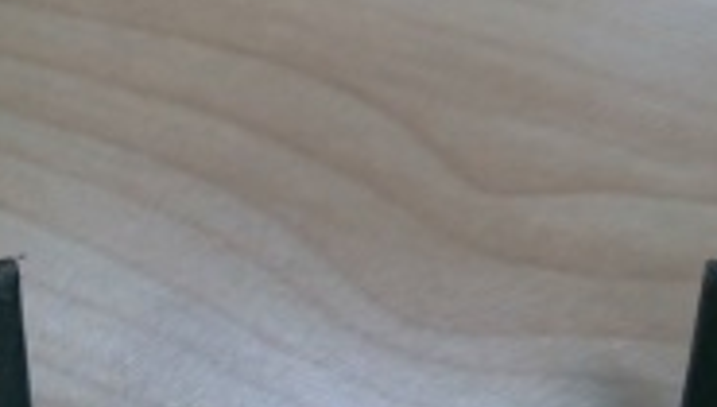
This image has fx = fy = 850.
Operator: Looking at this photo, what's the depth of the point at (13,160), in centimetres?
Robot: 12.7
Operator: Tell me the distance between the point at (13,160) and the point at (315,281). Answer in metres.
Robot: 0.051
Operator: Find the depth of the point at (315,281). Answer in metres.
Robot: 0.118
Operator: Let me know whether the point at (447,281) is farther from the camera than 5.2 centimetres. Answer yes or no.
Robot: yes
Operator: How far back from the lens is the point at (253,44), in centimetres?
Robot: 14.2
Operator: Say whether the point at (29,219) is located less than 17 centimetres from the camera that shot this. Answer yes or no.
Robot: yes
